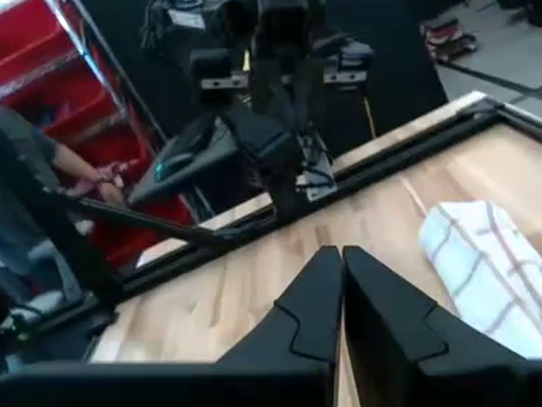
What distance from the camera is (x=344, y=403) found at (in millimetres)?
404

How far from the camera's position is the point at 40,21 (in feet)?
7.166

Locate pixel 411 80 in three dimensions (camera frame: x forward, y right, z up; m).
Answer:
(2.324, 0.738, 0.640)

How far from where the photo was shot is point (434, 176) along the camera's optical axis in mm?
664

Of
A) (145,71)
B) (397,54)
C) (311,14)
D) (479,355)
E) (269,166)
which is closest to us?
(479,355)

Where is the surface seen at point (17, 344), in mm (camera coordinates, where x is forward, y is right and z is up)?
(872, -464, -258)

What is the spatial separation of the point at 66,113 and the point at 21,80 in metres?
0.241

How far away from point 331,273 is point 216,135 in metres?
1.346

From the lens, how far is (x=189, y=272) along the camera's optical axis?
79.8cm

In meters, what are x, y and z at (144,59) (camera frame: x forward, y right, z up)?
(2.539, -0.695, 0.793)

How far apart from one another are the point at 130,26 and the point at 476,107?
218.8 cm

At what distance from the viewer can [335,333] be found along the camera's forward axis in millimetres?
65

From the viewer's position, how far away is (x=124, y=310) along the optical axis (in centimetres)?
79.4

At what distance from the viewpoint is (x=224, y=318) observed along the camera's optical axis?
24.29 inches

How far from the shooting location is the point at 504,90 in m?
3.061

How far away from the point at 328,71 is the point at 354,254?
0.415 m

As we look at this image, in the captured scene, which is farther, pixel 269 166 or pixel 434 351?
pixel 269 166

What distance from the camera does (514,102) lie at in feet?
9.402

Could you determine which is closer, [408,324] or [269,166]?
[408,324]

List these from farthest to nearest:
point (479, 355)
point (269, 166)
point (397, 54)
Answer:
point (397, 54), point (269, 166), point (479, 355)

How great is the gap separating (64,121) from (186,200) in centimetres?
133.6

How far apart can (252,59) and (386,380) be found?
0.416m

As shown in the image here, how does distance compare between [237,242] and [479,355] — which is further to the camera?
[237,242]
